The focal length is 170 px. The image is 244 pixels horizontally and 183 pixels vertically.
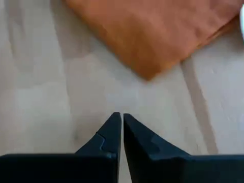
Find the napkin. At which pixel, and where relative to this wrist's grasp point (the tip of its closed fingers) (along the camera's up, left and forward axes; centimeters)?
(157, 30), offset (6.6, -2.7, 2.0)

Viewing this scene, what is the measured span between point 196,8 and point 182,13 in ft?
0.036

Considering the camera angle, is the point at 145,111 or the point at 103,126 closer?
the point at 103,126

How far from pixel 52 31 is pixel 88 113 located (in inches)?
3.12

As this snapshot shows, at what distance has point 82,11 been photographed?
137 millimetres

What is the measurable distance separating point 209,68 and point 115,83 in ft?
0.240

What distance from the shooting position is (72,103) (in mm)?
129

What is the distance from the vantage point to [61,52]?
136 mm

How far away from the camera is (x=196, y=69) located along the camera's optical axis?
0.132 m

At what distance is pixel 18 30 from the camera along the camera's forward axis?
140 mm

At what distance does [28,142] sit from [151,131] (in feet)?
0.338

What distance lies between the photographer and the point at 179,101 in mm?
128

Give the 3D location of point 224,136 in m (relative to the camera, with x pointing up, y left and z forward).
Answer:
(-0.033, -0.073, 0.124)

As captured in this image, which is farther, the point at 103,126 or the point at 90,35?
the point at 90,35

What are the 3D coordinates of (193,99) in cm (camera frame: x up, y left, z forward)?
(-0.6, -5.3, 12.8)

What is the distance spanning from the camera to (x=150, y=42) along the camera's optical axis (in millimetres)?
128

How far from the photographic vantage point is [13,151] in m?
0.124

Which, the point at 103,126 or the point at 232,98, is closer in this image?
the point at 103,126
